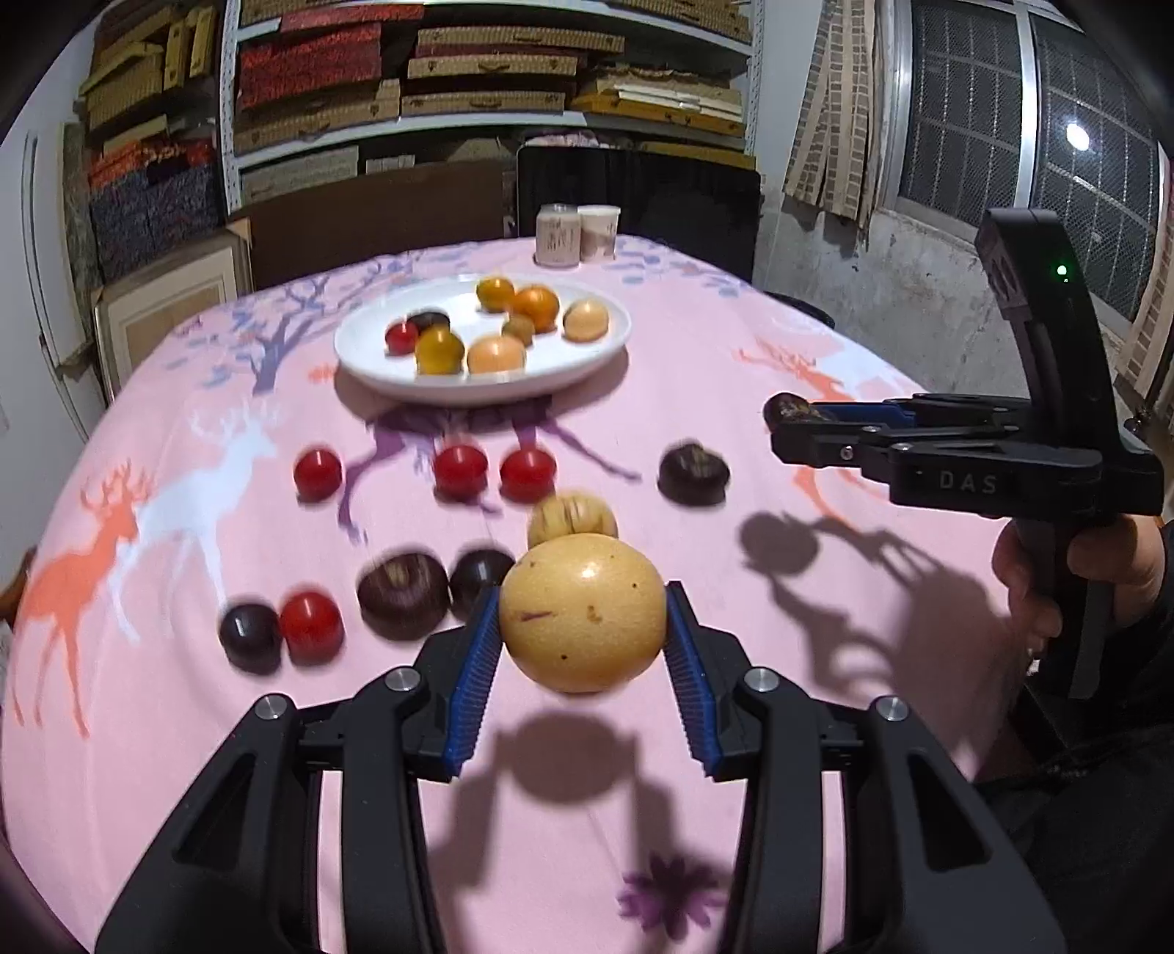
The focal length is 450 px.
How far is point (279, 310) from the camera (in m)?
0.47
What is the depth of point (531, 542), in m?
0.20
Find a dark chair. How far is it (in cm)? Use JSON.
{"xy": [639, 199], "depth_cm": 131.6}
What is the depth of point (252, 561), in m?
0.20
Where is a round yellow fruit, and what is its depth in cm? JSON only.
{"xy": [584, 613], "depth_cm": 9.9}
